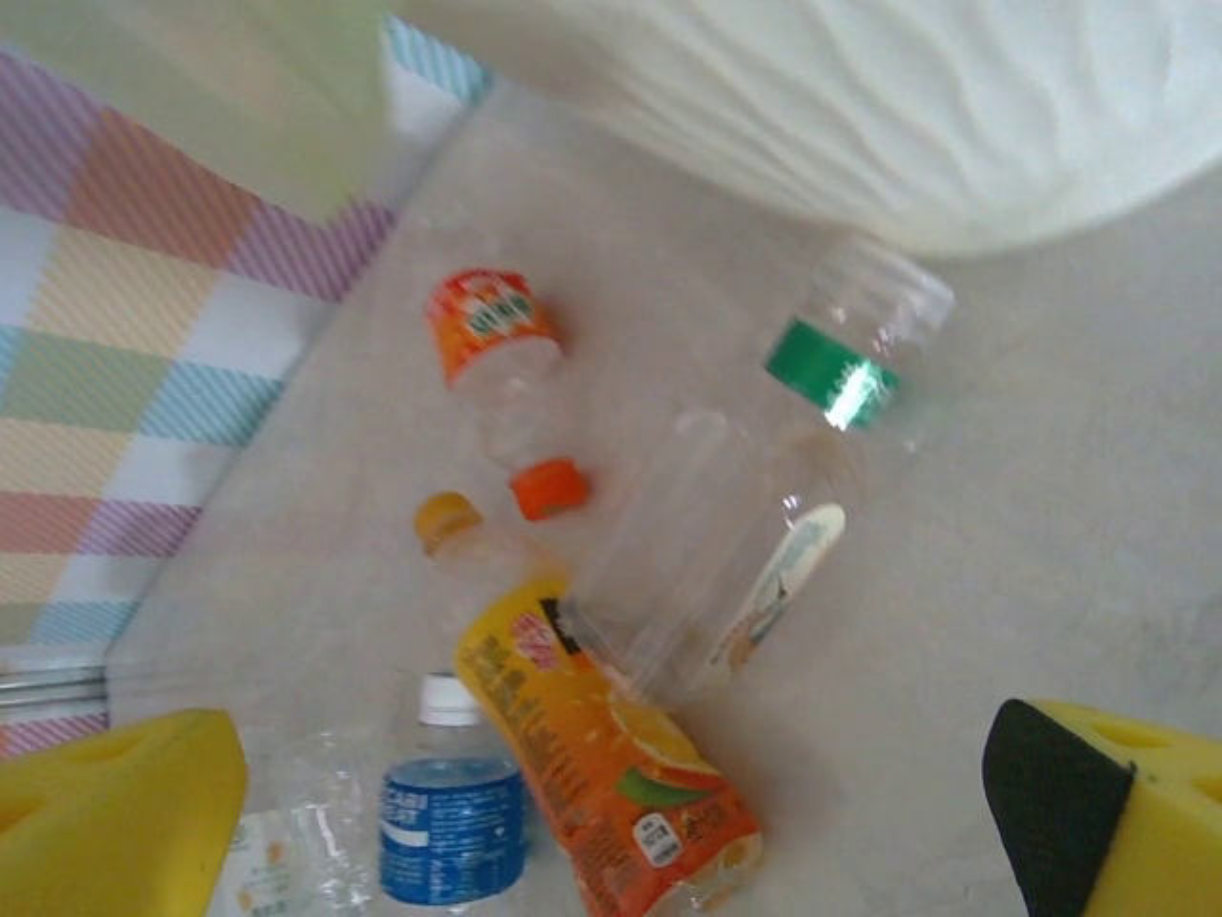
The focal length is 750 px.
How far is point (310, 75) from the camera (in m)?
0.13
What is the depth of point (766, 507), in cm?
25.3
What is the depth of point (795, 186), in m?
0.20
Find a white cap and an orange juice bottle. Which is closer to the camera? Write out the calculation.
White cap: at (447, 705), depth ~ 32.9 cm
Orange juice bottle: at (659, 839), depth ~ 23.2 cm
Compare the depths: 23.2 < 32.9
Closer to the camera: orange juice bottle
